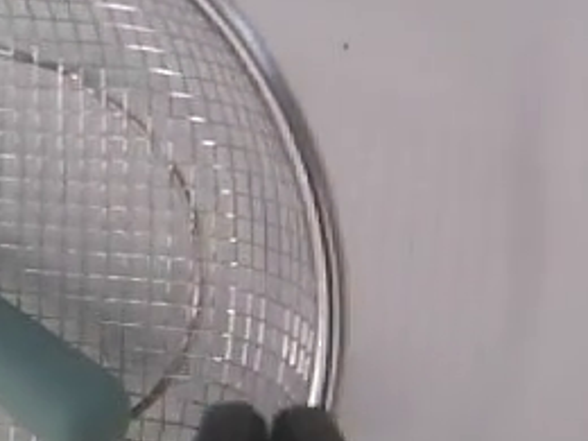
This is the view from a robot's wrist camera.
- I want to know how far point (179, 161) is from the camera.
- 293 millimeters
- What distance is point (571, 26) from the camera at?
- 271 millimeters
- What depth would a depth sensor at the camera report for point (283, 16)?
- 284 millimeters
